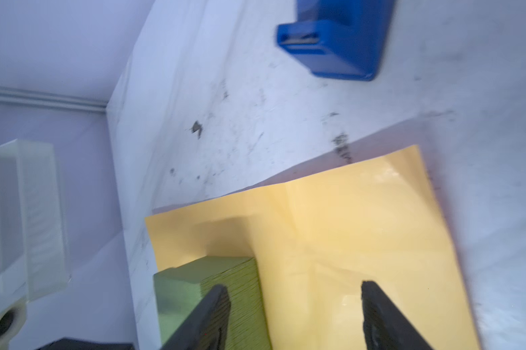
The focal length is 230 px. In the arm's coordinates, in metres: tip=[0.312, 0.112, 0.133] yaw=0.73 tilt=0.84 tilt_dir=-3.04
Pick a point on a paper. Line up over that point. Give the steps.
Paper: at (348, 225)
Where the gripper would land: (387, 235)
Error right in the image ~ -0.033 m
Error up in the image ~ 0.002 m
Image right, in the arm's axes = (cos(yaw), sin(yaw)) = (cos(0.73), sin(0.73)) = (0.745, 0.667)
Image up, in the arm's axes = (-sin(yaw), cos(yaw)) = (-0.667, 0.745)
Move = error right * image right + error up * image up = -0.033 * (0.745, 0.667) + 0.002 * (-0.667, 0.745) = (-0.026, -0.021) m
New position = tip + move = (0.312, 0.112) + (-0.026, -0.021) = (0.286, 0.091) m
Distance to move = sqrt((-0.026)**2 + (-0.021)**2) = 0.033 m
Lined up to begin with (within 0.02 m)? 0.033 >= 0.02, so no
